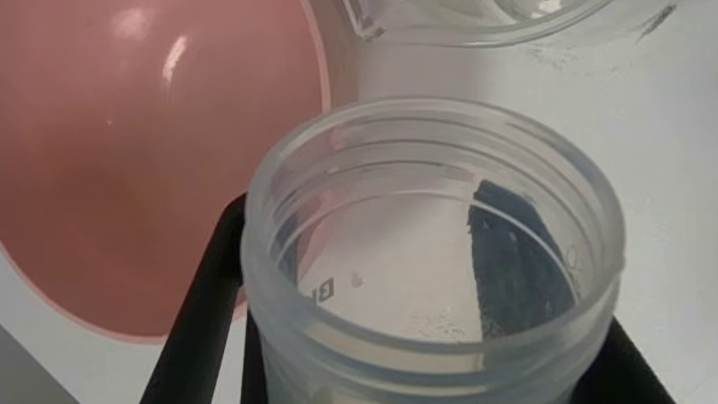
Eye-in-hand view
Operator: Could you estimate how far the surface at [530, 7] is from the camera? A rough figure will do.
Robot: Somewhere near 261 mm.
Operator: Which is at less depth: the surface at [643, 250] or the surface at [27, 296]?
Robot: Closer: the surface at [643, 250]
Operator: Can you tell me which is farther away, the surface at [62, 159] or the surface at [652, 126]?
Robot: It would be the surface at [62, 159].
Operator: I'd like the distance from the camera to the surface at [656, 249]. A rough figure will do.
Robot: Looks like 263 mm.
